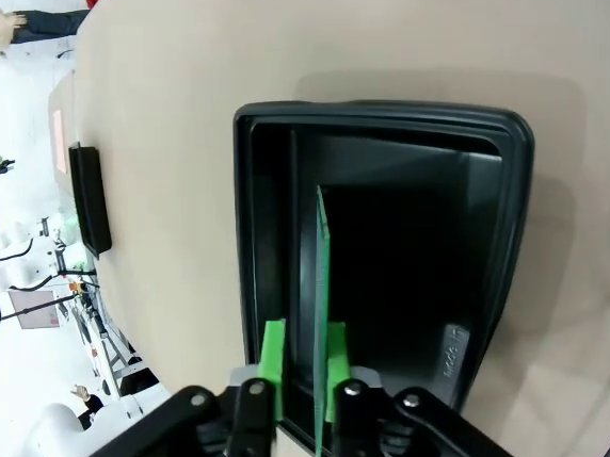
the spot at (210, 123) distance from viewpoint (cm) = 26.3
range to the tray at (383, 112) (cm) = 12.1
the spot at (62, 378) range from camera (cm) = 262.1
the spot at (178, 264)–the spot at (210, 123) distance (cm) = 15.9
